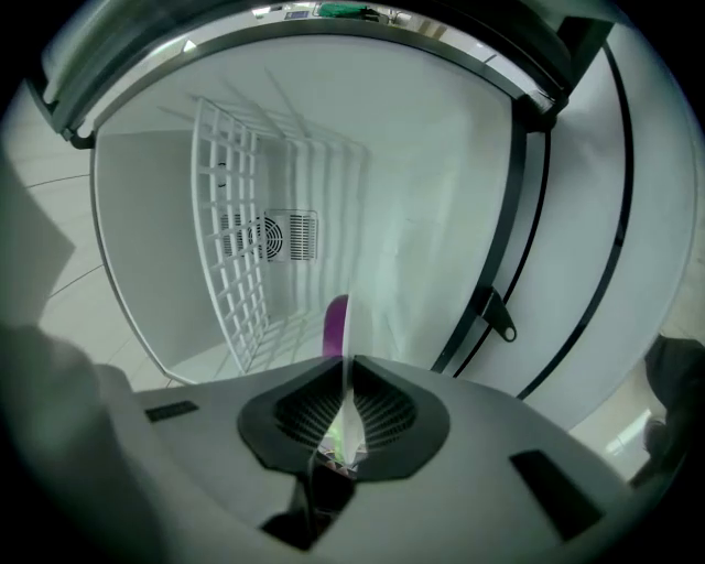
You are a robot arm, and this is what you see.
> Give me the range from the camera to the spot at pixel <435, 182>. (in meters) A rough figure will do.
0.17
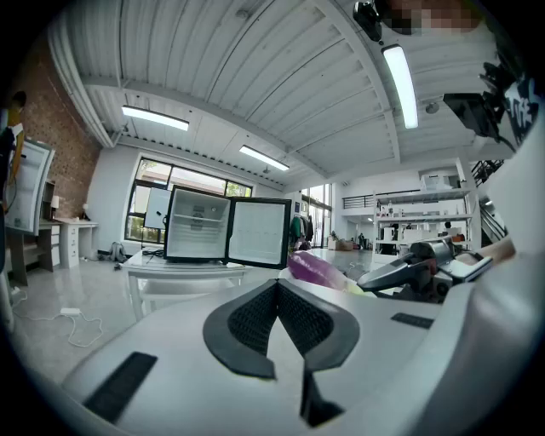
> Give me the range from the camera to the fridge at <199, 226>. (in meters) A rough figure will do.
0.96
